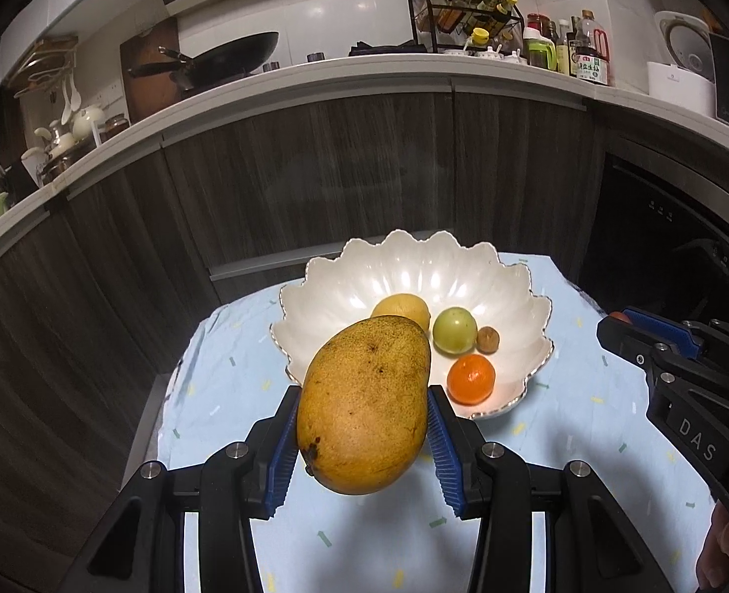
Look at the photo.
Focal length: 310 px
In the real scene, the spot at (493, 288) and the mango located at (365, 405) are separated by thirty-one centimetres, point to point.
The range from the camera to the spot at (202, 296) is seventy-one centimetres.
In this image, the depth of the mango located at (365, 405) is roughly nine centimetres.
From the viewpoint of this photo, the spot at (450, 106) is fifty centimetres away.
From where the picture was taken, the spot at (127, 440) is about sixty-two centimetres away.
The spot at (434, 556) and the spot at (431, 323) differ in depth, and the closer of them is the spot at (434, 556).
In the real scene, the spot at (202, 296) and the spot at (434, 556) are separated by seventy-four centimetres, point to point.
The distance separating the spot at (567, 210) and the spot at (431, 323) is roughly sixty centimetres.
